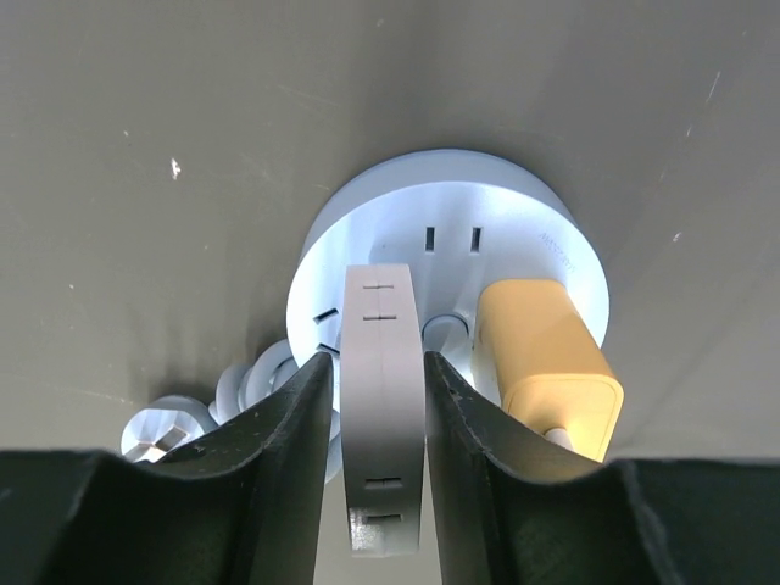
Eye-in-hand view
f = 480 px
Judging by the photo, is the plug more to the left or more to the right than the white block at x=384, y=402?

Right

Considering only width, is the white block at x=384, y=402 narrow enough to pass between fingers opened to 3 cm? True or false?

True

